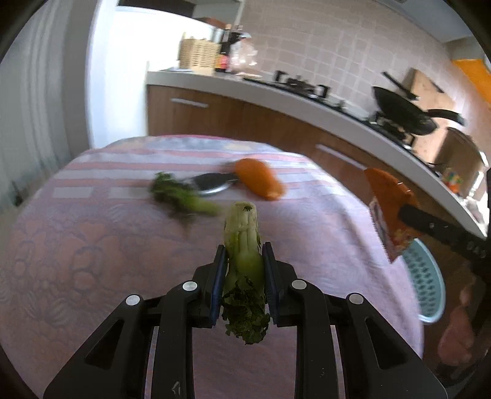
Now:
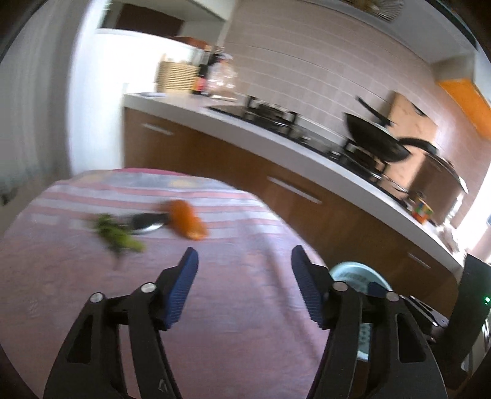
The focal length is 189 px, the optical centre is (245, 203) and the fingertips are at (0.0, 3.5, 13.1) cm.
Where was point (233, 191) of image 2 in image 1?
[289, 154]
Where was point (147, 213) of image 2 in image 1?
[211, 173]
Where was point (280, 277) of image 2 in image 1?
[359, 236]
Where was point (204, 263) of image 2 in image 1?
[287, 224]
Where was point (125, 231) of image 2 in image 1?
[190, 193]
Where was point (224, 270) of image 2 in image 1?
[308, 231]
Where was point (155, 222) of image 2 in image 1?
[222, 182]
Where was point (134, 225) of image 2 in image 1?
[198, 186]
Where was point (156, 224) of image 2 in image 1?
[225, 185]
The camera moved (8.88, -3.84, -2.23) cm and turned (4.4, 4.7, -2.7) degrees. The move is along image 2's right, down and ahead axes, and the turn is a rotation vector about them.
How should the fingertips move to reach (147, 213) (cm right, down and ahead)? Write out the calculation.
Match in image 1: (211, 173)
Lens distortion: too large to triangulate
Estimated depth ≈ 26.2 cm
Right of the camera ≈ -15.0 cm
Down from the camera ≈ 1.5 cm
From the fingertips = (right, down, depth) − fingertips = (-15.0, 1.5, 26.2) − (0.0, 3.5, 13.1) = (-15.0, -2.0, 13.1) cm
Between the fingers? no
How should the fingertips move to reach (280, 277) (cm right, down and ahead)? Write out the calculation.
Match in image 1: (359, 236)
Lens distortion: too large to triangulate
Estimated depth ≈ 26.5 cm
Right of the camera ≈ 5.2 cm
Down from the camera ≈ 11.2 cm
From the fingertips = (right, down, depth) − fingertips = (5.2, 11.2, 26.5) − (0.0, 3.5, 13.1) = (5.2, 7.7, 13.4) cm
Between the fingers? no
